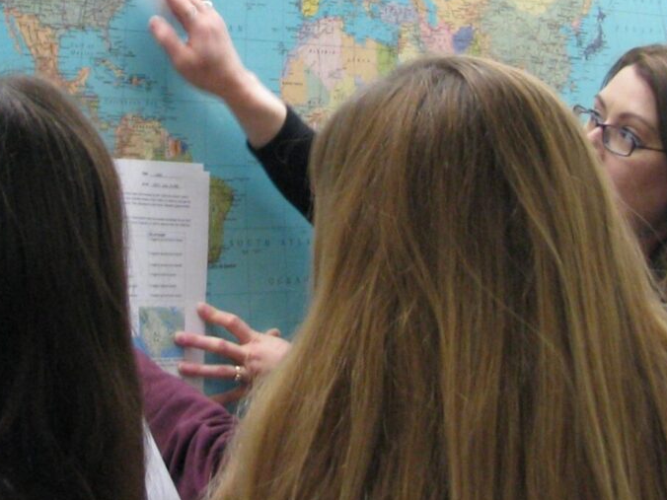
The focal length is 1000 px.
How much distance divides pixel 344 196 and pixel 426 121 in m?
0.10

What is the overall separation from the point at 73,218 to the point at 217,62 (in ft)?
2.25

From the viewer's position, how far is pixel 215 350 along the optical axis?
1412mm

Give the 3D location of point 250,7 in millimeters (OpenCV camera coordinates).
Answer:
(-122, -358, 1455)

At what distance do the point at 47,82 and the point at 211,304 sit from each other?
723 mm

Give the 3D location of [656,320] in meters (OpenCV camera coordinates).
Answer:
(0.27, 0.06, 0.88)

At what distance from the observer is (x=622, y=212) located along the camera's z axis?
95 centimetres

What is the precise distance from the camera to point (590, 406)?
2.62 ft

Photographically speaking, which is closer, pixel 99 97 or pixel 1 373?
pixel 1 373

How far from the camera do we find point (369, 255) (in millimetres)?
840

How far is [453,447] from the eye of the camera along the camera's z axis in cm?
77

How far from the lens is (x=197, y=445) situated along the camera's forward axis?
112 cm

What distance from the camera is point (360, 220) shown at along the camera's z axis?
0.85 m

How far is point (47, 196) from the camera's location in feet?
2.36

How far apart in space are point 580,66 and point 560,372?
1159 mm

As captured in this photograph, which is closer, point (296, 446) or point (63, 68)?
point (296, 446)

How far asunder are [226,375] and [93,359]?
687mm

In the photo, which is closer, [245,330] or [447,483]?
[447,483]

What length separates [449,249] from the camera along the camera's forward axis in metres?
0.82

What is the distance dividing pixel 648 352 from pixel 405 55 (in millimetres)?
884

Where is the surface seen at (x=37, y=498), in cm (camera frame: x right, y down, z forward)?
(-21, 17, 70)
